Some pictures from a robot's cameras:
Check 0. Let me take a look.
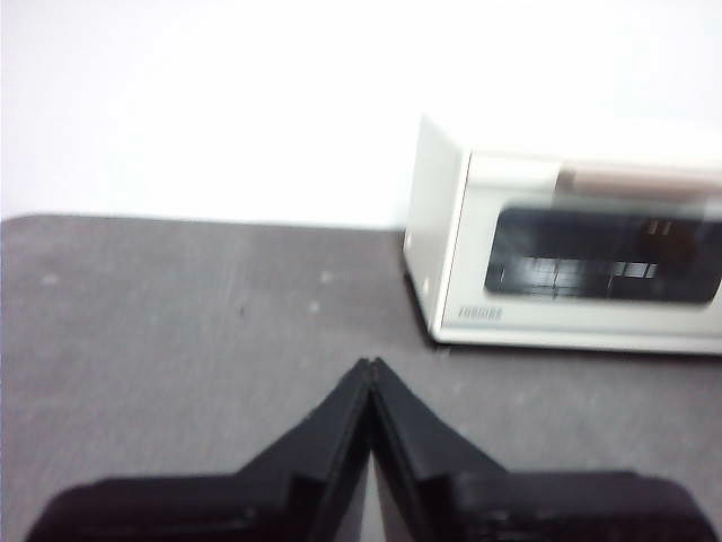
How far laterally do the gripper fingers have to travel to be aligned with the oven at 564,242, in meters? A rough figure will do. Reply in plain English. It comes to 0.17 m to the right.
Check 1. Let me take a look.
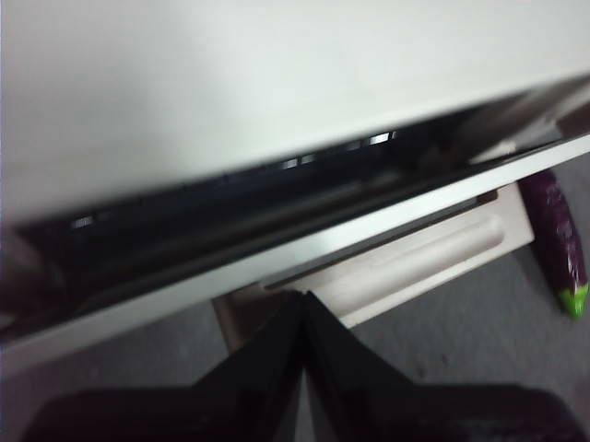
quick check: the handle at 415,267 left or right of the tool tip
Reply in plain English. Hmm, right.
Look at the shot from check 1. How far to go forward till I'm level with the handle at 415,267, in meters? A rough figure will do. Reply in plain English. It's 0.05 m.
